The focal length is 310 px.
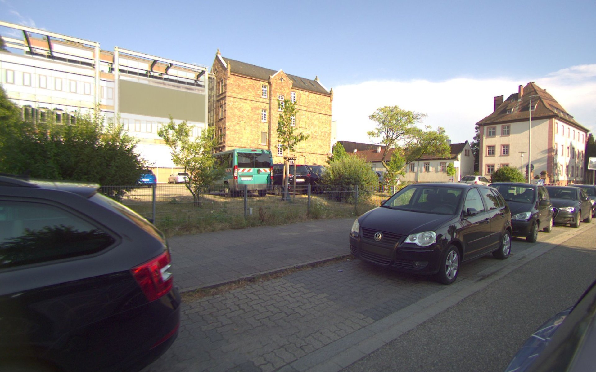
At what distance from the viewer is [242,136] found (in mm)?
50301

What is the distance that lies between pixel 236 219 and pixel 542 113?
59.4m

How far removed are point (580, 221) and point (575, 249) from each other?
529 centimetres

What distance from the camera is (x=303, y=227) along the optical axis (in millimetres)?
8734

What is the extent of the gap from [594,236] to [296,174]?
10.9m

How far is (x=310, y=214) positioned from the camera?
1039 centimetres

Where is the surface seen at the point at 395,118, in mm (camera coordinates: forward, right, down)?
(15368, 5040, -3086)

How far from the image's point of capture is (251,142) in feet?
168

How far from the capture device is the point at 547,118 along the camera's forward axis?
162ft

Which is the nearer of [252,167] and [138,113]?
[252,167]

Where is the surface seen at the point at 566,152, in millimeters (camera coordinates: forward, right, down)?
(51917, 45887, -4788)

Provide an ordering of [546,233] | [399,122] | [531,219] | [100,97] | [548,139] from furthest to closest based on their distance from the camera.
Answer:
[548,139], [399,122], [546,233], [100,97], [531,219]

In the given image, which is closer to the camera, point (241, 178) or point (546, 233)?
point (546, 233)

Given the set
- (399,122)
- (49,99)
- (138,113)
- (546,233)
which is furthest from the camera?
(138,113)

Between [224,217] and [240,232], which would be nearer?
[240,232]

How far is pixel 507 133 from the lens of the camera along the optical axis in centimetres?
5394

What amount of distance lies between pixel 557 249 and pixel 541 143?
5543 centimetres

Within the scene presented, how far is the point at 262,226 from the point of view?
343 inches

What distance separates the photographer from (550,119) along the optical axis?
49028 mm

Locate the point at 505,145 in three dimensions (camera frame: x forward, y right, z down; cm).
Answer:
(5424, 3730, -634)

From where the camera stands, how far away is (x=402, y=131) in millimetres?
15539

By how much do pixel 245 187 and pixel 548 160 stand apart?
192 ft

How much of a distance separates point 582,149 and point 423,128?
64.1m
